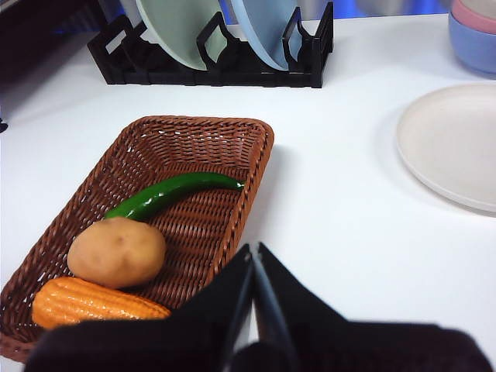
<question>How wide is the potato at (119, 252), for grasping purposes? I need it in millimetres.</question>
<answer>85 millimetres</answer>
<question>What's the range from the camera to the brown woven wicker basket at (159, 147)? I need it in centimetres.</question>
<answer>47.1 centimetres</answer>
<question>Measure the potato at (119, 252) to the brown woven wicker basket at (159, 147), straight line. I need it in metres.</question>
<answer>0.193 metres</answer>
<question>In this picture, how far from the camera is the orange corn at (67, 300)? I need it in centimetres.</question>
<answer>30.2 centimetres</answer>
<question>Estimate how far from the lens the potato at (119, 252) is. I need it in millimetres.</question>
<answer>313 millimetres</answer>
